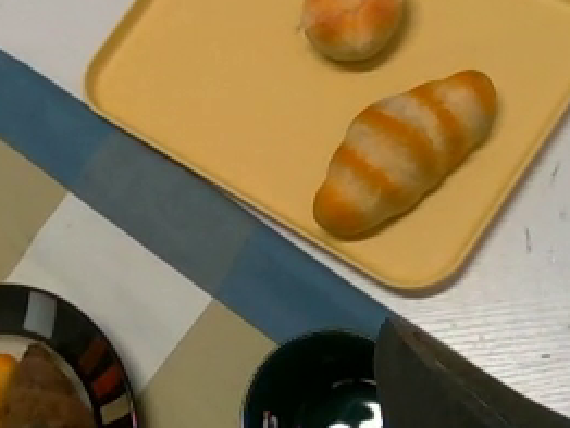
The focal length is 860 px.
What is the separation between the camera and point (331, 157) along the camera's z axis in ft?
1.821

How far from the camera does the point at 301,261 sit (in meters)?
0.531

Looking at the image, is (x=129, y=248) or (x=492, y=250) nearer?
(x=492, y=250)

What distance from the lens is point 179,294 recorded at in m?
0.545

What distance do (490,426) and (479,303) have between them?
0.409 metres

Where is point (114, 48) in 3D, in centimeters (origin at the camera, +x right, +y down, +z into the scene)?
(-12.8, -12.3, 63.1)

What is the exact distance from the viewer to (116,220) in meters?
0.576

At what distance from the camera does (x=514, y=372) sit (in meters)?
0.483

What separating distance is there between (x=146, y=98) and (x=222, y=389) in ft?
0.721

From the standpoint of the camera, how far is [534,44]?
0.550m

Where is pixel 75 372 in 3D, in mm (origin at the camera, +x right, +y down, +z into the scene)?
(-133, 101, 528)

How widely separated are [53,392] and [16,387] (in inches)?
1.03

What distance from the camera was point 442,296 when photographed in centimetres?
50.8

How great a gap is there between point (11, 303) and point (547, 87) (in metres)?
0.365

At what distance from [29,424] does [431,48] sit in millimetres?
343

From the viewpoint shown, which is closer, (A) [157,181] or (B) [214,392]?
(B) [214,392]

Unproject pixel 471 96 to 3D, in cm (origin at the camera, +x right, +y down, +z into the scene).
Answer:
(10.7, -6.8, 51.8)

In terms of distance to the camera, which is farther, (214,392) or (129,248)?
(129,248)

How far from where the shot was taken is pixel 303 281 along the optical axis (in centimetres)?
52.6

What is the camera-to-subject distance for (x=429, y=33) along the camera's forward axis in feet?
1.874

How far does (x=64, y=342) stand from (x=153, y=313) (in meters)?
0.060
